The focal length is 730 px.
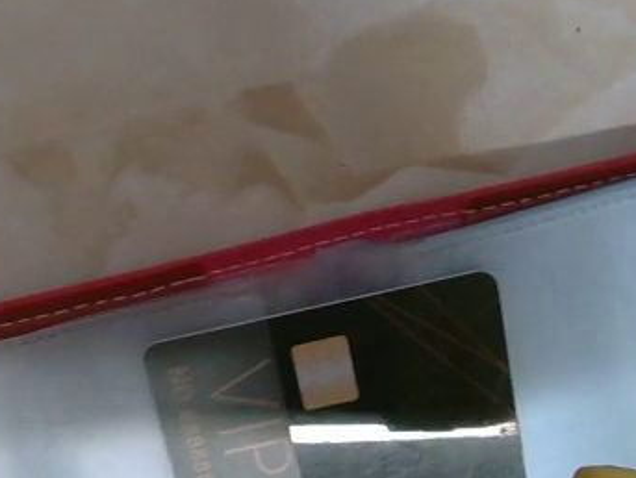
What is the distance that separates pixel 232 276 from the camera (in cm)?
11.3

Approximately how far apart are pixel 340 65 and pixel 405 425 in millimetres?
57

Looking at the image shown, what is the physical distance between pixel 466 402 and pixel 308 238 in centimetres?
3.6

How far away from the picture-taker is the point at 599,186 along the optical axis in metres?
0.124

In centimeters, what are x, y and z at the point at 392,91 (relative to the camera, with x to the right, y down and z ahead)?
(1.1, -2.3, 11.7)

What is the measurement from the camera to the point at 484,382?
12.0 centimetres

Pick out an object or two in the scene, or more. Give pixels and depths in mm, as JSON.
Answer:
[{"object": "gold chip", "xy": [325, 373], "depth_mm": 113}, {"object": "small red leather-like folding wallet", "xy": [19, 323], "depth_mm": 110}]

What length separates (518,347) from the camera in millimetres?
121

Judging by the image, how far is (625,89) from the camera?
0.126 metres

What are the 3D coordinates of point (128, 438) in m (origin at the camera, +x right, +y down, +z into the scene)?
(-0.030, 0.031, 0.112)

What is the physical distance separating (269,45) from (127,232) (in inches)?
1.43

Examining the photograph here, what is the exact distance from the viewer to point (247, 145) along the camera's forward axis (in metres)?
0.114

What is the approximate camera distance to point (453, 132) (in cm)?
12.1

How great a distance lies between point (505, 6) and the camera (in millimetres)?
118

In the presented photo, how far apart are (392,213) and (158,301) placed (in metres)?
0.040

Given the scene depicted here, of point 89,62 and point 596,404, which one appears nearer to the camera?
point 89,62
